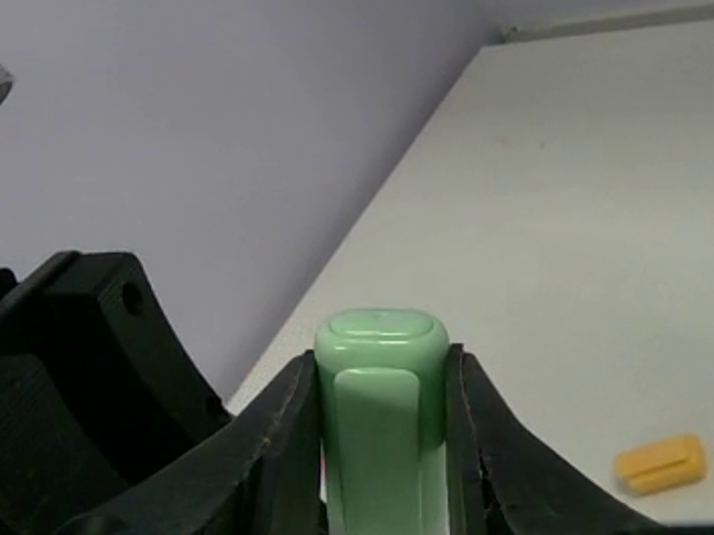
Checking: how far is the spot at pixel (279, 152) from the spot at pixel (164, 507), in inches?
27.1
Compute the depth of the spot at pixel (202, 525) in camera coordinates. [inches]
2.9
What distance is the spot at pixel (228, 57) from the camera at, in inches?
28.3
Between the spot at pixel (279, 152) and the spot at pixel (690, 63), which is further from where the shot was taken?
spot at pixel (279, 152)
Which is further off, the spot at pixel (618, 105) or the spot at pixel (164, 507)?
spot at pixel (618, 105)
